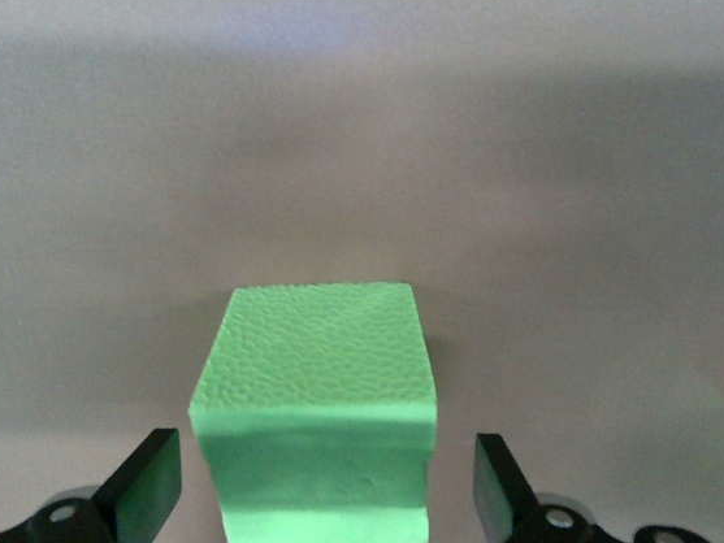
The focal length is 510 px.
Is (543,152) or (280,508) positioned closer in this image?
(280,508)

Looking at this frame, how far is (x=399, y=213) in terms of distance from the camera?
15.7cm

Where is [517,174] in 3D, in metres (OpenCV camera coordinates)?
(0.047, -0.029, 0.152)

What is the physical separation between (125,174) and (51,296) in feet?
0.18

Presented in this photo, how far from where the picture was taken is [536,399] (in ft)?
0.64

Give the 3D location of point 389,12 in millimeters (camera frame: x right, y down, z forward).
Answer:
(7, -68, 130)

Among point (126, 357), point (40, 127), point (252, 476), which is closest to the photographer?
point (252, 476)

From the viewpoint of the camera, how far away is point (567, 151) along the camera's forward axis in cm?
14.9

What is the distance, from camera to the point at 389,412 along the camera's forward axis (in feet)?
0.37

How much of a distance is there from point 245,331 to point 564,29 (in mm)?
119

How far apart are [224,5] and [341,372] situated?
0.10m

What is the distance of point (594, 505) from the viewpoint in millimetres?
229

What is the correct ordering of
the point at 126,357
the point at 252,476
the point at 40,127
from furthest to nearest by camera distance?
1. the point at 126,357
2. the point at 40,127
3. the point at 252,476

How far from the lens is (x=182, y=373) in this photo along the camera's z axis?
18.6cm

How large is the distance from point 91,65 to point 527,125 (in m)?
0.12

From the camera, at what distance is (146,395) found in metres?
0.19

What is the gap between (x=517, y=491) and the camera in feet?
0.39

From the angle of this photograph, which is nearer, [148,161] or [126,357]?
[148,161]

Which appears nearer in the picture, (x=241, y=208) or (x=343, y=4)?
(x=343, y=4)

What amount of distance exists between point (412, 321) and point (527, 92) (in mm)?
72

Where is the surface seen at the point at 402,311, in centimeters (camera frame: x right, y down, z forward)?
(1.2, 1.2, 14.8)

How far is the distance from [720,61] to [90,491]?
26.4cm

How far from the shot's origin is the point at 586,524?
4.09 inches
